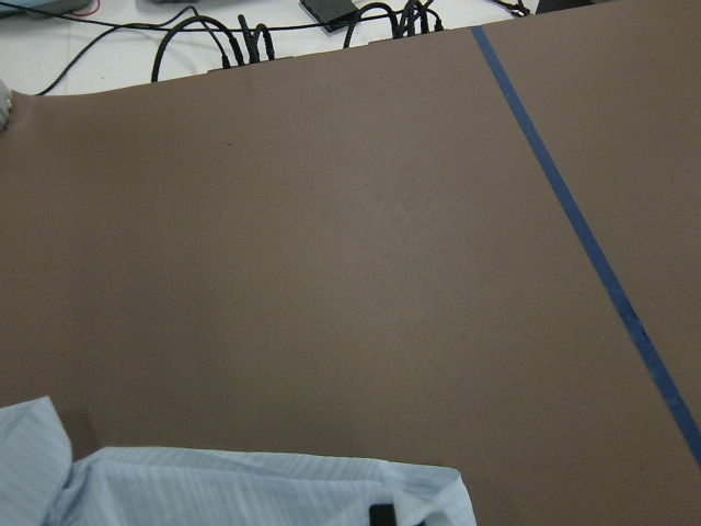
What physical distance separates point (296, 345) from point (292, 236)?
0.248ft

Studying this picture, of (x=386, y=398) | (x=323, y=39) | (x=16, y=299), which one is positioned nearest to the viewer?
(x=386, y=398)

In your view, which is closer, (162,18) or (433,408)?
(433,408)

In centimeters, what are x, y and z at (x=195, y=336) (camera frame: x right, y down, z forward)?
(-9.1, 4.4, 29.5)

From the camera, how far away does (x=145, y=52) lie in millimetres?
578

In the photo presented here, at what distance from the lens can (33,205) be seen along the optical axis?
343mm

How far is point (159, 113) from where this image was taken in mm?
385

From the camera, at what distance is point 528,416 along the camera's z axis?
270 mm

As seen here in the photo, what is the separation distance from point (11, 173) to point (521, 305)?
14.09 inches

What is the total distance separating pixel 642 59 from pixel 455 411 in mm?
330

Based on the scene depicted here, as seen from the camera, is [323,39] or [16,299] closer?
[16,299]

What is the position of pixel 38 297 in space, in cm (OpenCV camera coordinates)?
(-19.1, 2.2, 30.8)

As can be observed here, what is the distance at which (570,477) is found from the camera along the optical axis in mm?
256

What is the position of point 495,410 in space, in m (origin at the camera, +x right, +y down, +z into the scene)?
(0.077, 0.080, 0.272)

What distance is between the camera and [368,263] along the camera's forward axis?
318mm

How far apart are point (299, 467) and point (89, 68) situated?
1.710 ft

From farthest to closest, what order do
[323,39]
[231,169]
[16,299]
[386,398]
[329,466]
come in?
[323,39] → [231,169] → [16,299] → [386,398] → [329,466]

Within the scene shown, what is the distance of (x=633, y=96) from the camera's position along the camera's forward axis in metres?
0.386

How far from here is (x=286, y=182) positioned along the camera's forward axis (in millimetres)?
351

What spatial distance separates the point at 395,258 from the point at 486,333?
0.235 feet

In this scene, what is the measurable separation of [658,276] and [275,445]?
9.80 inches

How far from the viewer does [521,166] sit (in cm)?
35.5

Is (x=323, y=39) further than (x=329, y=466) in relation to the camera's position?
Yes
